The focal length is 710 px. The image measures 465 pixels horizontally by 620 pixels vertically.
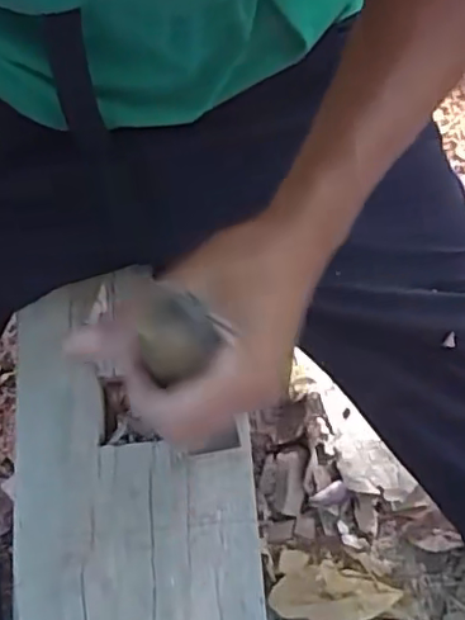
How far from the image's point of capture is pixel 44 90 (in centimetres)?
45.8

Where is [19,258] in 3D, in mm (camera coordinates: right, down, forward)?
(-157, -38, 529)

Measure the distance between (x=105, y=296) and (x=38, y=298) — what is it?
0.05 meters

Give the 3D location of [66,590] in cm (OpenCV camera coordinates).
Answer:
(-11.1, 18.8, 47.9)

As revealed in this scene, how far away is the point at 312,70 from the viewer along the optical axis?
503 millimetres

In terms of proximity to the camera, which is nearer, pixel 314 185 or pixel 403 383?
pixel 314 185

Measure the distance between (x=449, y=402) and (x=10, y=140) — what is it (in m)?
0.42

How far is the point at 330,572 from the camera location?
32.37 inches

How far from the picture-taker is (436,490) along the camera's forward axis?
2.332 feet

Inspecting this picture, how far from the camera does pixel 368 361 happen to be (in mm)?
597

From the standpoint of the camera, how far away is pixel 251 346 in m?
0.32

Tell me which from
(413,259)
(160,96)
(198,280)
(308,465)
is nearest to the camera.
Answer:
(198,280)

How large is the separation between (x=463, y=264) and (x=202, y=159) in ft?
0.75

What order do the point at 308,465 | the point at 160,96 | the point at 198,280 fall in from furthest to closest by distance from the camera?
the point at 308,465 → the point at 160,96 → the point at 198,280

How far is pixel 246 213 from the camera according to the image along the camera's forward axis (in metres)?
0.53

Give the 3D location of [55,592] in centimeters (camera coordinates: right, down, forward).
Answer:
(-11.9, 19.0, 47.8)

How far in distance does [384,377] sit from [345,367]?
36mm

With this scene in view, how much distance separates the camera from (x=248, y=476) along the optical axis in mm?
505

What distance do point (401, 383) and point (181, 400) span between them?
0.33 meters

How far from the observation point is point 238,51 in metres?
0.46

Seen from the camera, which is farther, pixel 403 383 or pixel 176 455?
pixel 403 383

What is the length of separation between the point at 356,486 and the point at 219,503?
0.38 metres

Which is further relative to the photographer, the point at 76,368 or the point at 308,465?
the point at 308,465
